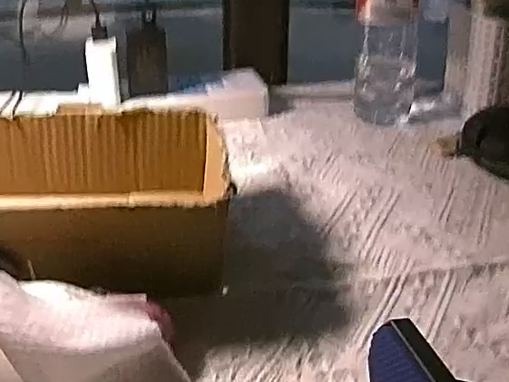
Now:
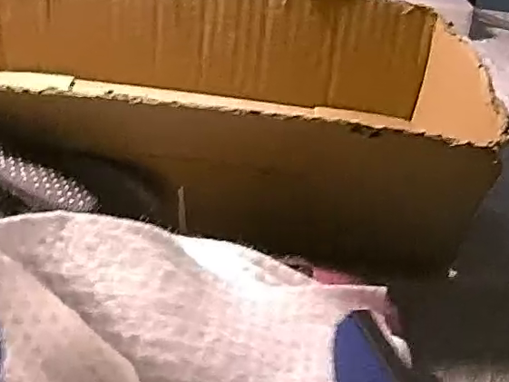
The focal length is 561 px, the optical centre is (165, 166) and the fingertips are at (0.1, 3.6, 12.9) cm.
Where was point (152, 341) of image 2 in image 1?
out of view
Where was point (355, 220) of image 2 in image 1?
[142, 264]
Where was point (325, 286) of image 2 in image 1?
[108, 300]
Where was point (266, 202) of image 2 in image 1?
[86, 261]
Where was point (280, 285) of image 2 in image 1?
[80, 300]
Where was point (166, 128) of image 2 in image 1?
[11, 222]
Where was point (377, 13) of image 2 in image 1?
[163, 121]
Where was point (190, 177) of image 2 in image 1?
[34, 252]
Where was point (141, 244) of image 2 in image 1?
out of view
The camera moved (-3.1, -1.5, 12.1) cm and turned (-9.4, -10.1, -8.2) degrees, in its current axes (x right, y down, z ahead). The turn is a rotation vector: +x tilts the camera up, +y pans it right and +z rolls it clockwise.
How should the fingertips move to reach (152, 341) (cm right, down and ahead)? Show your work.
Same point in image 1: out of view, so can't triangulate
Depth by eye ~ 10.7 cm
Right of the camera ~ -0.3 cm
Down from the camera ~ 3.5 cm
Offset = (right, down, depth) - fingertips = (-0.3, 3.5, 10.7) - (0.1, 3.6, 12.9) = (-0.4, -0.1, -2.2) cm
Is that point where the fingertips would close? yes
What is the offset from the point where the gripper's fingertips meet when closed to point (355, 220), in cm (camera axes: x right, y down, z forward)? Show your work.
Same point in image 1: (142, 264)
Lens distortion: too large to triangulate
Depth by eye ~ 19.3 cm
Right of the camera ~ 6.8 cm
Down from the camera ~ 2.0 cm
Offset = (right, down, depth) - fingertips = (6.8, 2.0, 19.3) - (0.1, 3.6, 12.9) = (6.7, -1.6, 6.4) cm
Is that point where the fingertips would close? no
